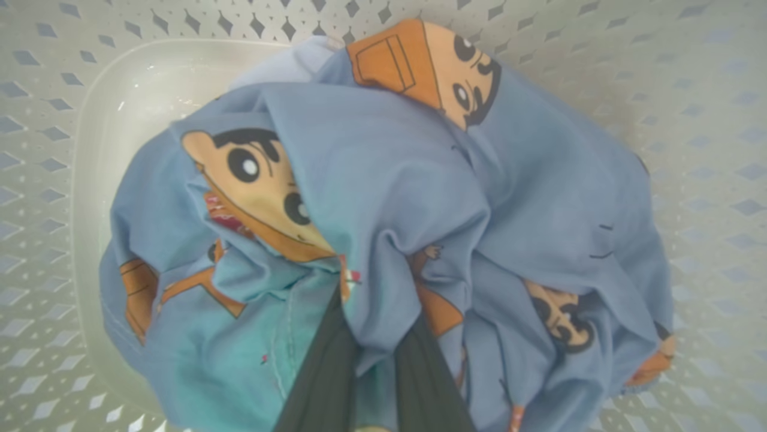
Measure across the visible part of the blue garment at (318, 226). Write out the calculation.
Physical size ~ 19.9 cm
Opposite edges: (112, 226), (654, 226)
Size in pixels = 654 - 112 = 542 px
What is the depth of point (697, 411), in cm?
9.8
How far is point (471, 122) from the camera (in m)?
0.087
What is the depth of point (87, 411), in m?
0.116
